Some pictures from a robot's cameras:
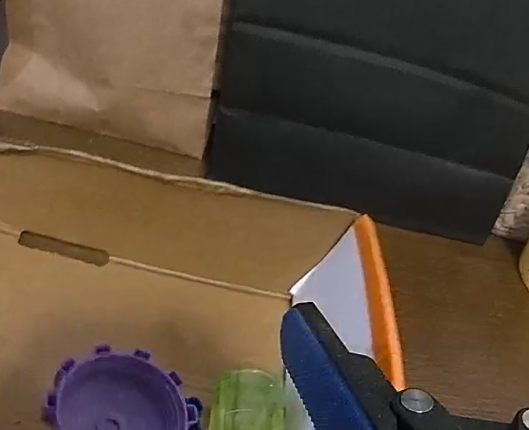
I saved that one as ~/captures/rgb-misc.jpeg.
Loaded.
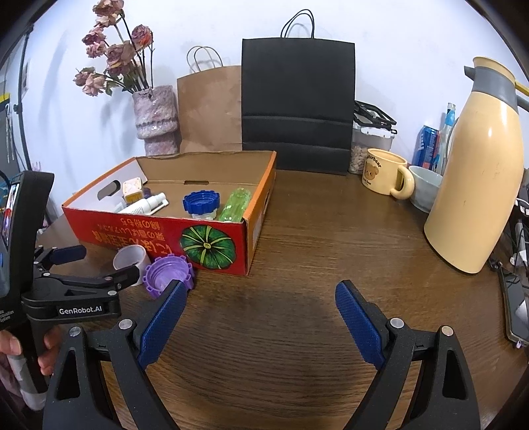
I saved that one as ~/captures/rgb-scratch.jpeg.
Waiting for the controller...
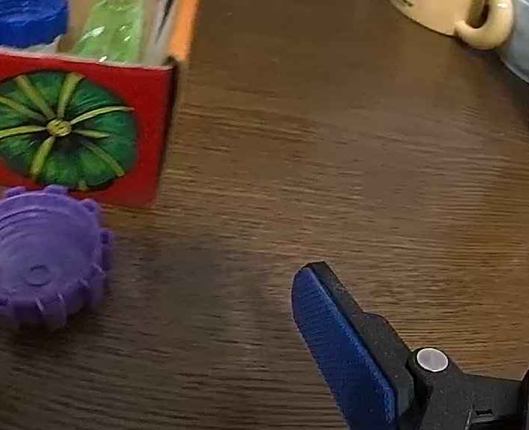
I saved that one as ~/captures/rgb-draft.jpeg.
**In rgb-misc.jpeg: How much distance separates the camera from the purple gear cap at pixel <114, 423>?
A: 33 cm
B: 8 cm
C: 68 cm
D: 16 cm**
D

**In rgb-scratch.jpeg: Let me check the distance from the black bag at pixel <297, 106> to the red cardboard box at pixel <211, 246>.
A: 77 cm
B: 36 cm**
B

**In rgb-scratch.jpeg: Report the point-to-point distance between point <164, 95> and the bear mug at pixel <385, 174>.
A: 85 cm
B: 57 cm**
B

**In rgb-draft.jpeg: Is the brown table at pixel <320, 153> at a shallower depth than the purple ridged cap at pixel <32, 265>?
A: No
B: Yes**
A

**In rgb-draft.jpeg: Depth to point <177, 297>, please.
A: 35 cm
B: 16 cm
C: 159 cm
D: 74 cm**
B

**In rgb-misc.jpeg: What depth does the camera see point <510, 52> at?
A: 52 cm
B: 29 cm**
B

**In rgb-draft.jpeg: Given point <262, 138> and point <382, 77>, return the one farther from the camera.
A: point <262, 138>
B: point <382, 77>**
B

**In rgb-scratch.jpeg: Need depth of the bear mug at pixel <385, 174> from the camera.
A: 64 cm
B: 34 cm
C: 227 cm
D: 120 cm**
B

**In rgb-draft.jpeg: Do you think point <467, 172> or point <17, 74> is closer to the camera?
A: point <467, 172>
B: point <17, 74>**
B

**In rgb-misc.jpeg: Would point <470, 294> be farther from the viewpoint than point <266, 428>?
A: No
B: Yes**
B

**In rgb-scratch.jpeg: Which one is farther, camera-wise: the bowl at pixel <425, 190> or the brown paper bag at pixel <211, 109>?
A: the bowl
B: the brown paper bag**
B

